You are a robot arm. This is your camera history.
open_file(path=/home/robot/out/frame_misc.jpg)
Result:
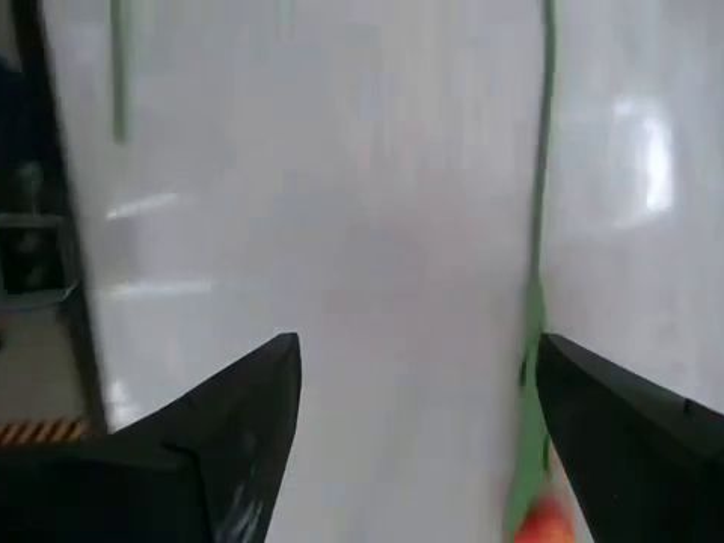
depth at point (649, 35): 194 mm
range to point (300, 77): 236 mm
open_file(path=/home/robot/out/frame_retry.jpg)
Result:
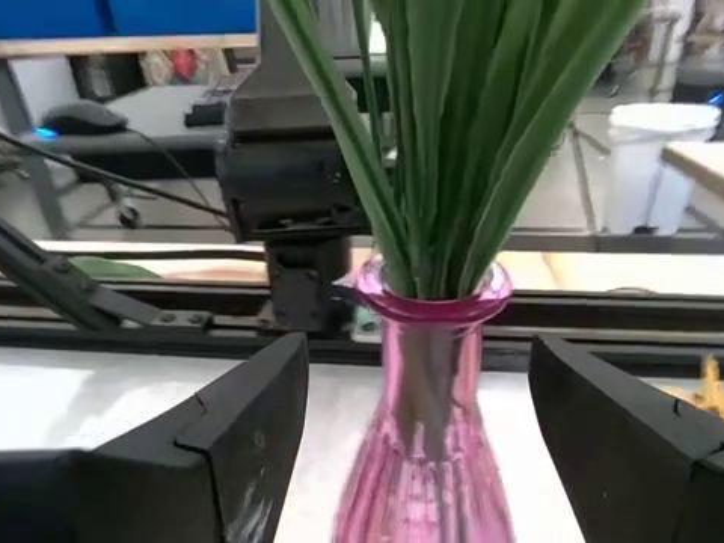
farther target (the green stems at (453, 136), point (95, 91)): Point (95, 91)
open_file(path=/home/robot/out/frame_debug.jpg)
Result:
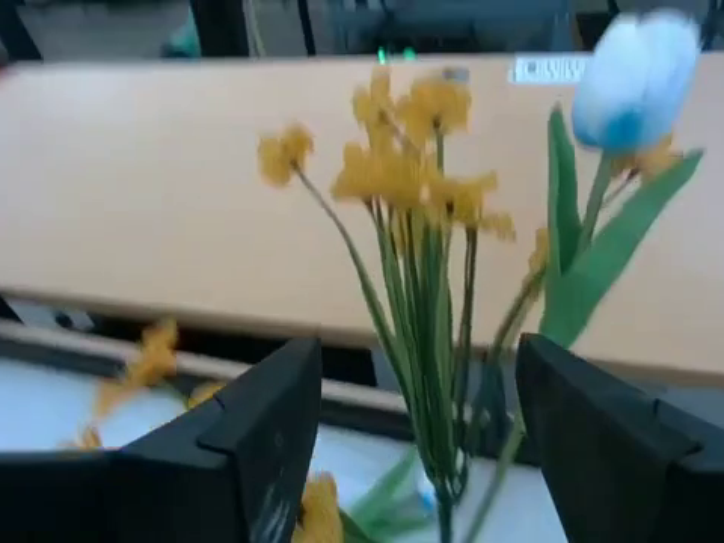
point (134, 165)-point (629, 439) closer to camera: Point (629, 439)
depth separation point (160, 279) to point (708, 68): 255 mm
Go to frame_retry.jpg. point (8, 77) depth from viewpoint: 1895 mm
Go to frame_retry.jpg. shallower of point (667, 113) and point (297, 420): Point (297, 420)
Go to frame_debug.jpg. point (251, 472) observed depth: 63 mm
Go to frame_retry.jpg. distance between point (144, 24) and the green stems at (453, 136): 1982 mm
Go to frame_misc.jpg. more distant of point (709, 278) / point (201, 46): Point (201, 46)
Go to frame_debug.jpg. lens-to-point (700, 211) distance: 548 mm
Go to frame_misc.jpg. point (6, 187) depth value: 273 mm
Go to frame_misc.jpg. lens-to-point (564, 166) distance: 209 mm
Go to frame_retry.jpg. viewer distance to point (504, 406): 89 mm
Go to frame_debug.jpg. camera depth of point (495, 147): 705 mm
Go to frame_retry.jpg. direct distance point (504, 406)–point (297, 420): 42 mm
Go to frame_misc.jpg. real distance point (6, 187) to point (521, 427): 300 mm
